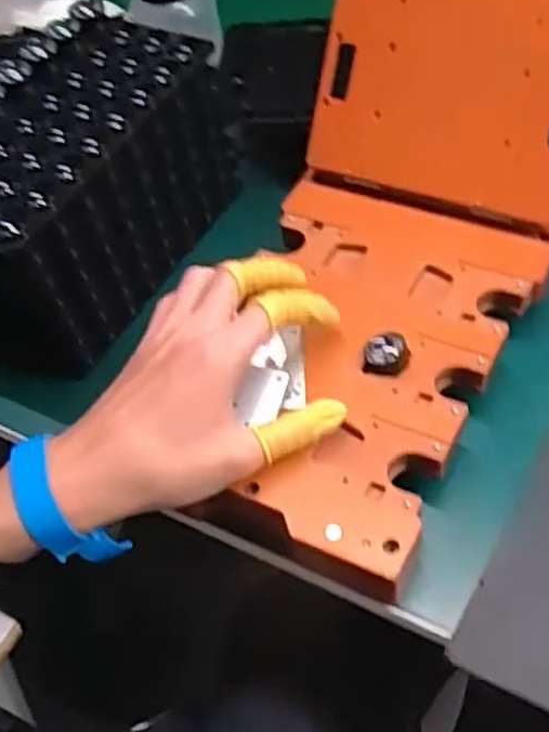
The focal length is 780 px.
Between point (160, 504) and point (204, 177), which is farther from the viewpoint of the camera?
point (204, 177)

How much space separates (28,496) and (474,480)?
0.226 metres

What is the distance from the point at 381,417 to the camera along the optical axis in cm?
40.7

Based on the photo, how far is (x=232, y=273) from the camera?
413 mm

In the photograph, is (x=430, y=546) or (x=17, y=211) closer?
(x=430, y=546)

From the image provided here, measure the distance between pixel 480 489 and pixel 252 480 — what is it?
0.121 meters

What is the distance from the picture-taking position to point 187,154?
517mm

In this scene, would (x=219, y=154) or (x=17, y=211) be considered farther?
(x=219, y=154)

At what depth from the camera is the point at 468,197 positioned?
0.477 meters

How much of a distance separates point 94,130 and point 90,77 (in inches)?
1.94

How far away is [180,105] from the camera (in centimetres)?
49.6

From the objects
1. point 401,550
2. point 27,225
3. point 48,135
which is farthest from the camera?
point 48,135

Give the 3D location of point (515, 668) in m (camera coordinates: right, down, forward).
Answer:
(0.113, 0.141, 0.346)

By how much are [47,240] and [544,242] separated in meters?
0.279

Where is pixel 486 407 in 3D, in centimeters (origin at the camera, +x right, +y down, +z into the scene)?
(12.0, 2.4, 43.9)

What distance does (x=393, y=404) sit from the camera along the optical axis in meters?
0.411

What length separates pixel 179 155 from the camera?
1.667ft

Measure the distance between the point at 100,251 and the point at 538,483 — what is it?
28.2 centimetres

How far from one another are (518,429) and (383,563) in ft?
0.404

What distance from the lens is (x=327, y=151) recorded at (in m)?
0.508

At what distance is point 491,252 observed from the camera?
0.465 m

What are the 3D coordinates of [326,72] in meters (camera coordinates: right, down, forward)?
(0.033, -0.176, 0.506)

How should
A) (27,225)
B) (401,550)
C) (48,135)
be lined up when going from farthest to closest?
(48,135)
(27,225)
(401,550)
